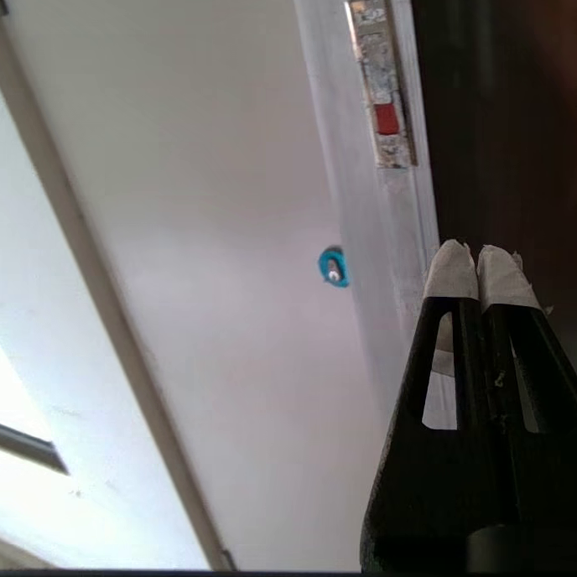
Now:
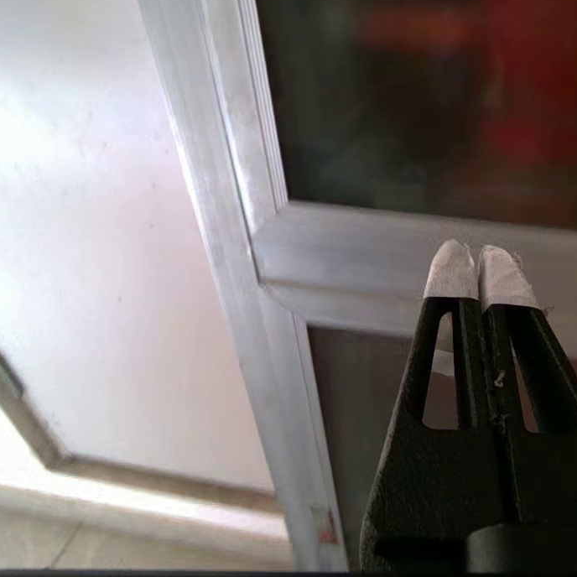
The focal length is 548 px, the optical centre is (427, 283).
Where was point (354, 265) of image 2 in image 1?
out of view
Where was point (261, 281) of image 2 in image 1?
out of view
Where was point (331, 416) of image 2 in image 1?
out of view
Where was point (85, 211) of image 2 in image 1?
[309, 474]
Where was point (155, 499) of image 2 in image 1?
out of view
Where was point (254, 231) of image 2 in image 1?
out of view
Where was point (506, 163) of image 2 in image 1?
out of view
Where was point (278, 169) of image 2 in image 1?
out of view
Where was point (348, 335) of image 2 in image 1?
out of view
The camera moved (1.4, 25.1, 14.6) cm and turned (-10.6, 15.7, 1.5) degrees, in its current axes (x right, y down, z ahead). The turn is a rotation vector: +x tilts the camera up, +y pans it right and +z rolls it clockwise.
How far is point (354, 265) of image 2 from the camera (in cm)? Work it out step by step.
In image 1: out of view, so can't triangulate
Depth by eye ≈ 38.9 cm
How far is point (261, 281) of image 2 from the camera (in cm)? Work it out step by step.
In image 1: out of view, so can't triangulate
Depth by eye ≈ 41.9 cm
